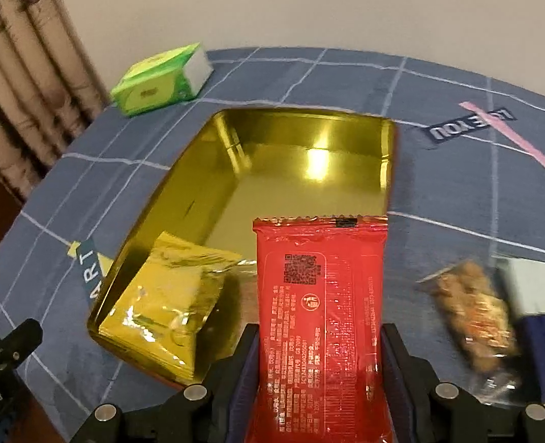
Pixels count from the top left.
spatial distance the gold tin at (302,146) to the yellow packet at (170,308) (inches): 7.8
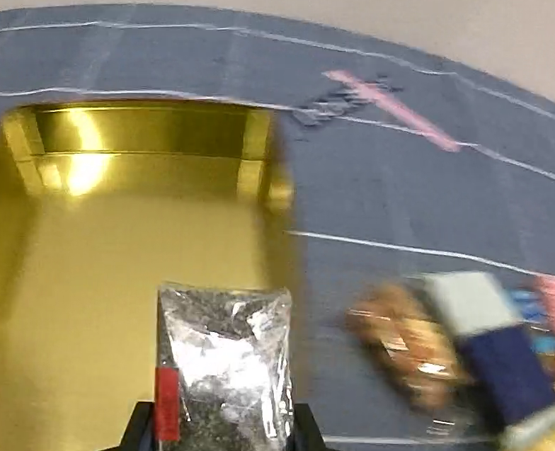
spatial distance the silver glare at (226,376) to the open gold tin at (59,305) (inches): 6.2
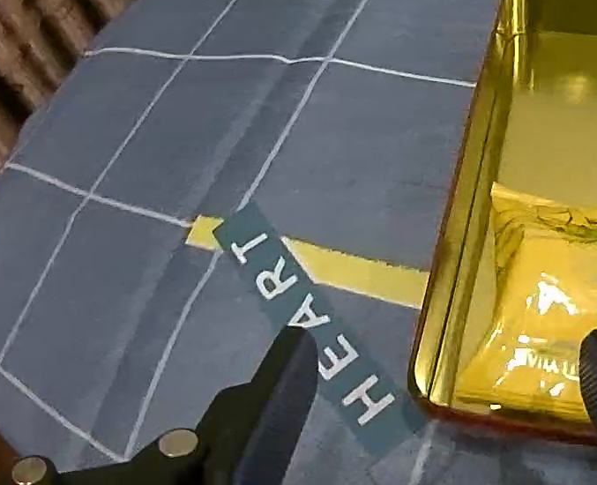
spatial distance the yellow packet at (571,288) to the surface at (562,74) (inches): 6.3
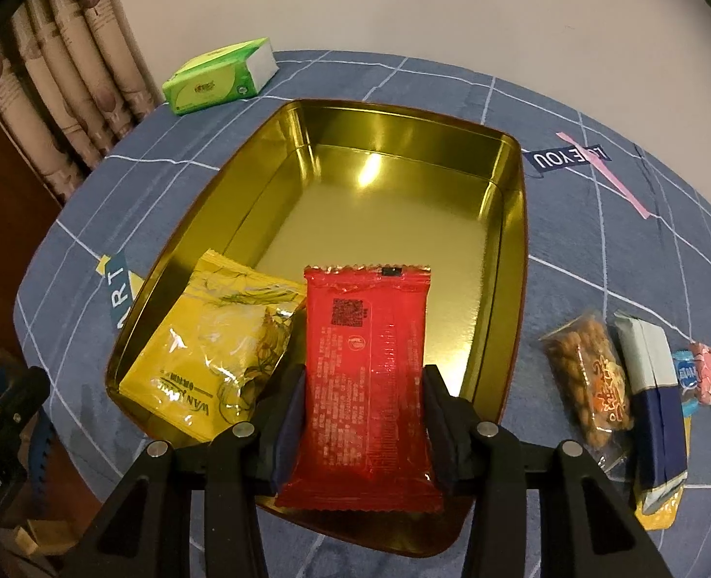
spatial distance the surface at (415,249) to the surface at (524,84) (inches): 13.3
